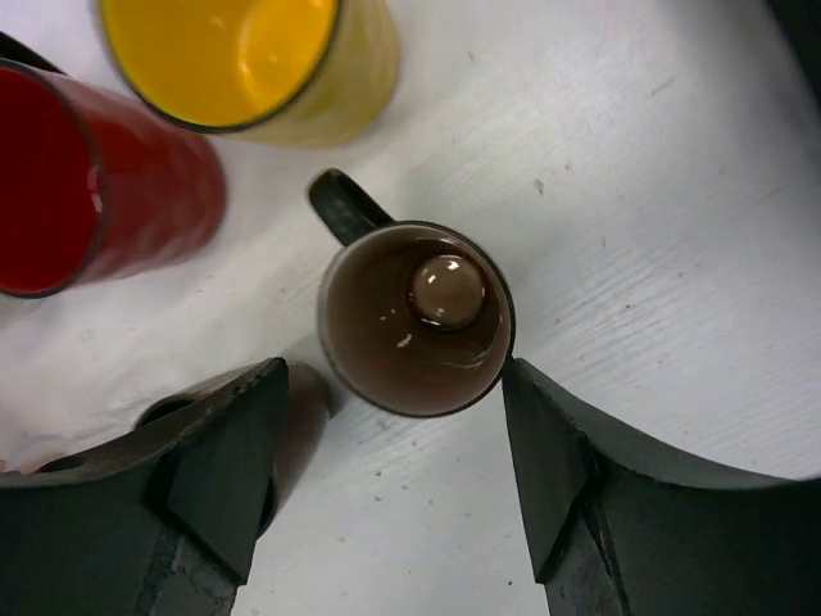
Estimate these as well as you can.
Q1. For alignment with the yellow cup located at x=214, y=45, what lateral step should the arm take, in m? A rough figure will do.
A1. 0.08 meters left

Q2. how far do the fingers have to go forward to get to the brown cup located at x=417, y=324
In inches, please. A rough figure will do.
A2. About 3 inches

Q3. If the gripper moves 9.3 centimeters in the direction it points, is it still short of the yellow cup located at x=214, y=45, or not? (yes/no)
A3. Yes

